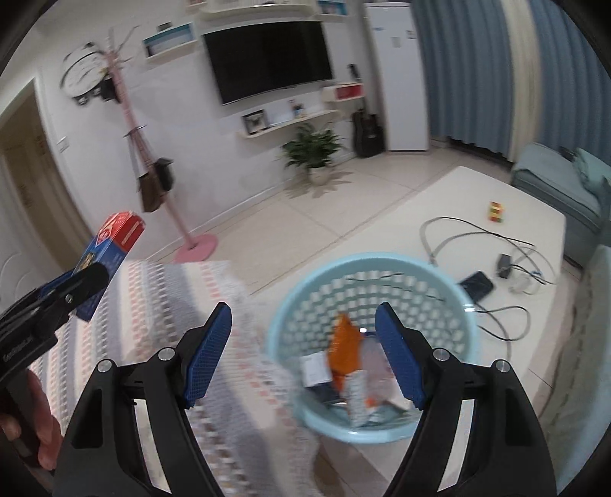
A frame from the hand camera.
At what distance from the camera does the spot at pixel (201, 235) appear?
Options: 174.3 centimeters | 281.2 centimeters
174.3 centimeters
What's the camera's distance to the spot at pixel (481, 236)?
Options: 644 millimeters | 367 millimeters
644 millimeters
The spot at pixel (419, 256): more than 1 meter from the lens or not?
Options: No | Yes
No
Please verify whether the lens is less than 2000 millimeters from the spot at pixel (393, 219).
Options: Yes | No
Yes
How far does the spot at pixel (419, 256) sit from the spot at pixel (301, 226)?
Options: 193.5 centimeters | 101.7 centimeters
101.7 centimeters
